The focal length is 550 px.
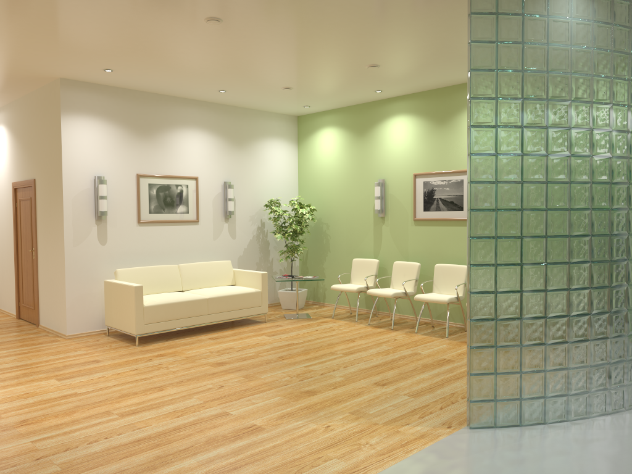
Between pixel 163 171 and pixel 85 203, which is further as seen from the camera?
pixel 163 171

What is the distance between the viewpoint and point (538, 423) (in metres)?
4.07

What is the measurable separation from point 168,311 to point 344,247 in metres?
3.30

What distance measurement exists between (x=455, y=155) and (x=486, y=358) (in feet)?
13.7

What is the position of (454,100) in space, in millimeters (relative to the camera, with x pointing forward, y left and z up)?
(7553, -1912, 1886)

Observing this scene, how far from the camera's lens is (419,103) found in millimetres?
7965

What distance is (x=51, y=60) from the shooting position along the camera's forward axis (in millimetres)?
6209

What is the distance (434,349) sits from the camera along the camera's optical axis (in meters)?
6.36

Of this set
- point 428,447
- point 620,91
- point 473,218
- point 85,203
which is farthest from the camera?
point 85,203

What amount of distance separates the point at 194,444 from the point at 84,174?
15.3ft

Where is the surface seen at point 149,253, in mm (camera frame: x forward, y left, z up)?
(7875, 2393, -244)

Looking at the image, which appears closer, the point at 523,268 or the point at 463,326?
the point at 523,268

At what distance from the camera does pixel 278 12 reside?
4.78m

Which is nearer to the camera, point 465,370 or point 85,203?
point 465,370

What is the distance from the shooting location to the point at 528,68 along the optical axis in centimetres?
394

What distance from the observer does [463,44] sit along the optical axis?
5.75m

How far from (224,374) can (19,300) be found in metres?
4.80

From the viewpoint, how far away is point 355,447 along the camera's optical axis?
3.71 m

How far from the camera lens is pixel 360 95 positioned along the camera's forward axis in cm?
815

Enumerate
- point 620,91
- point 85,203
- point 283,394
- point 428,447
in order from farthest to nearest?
point 85,203, point 283,394, point 620,91, point 428,447

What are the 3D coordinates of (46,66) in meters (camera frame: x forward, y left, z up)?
(6.44, 3.17, 2.01)

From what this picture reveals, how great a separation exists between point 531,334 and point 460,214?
3678 millimetres

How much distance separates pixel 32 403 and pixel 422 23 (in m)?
4.82
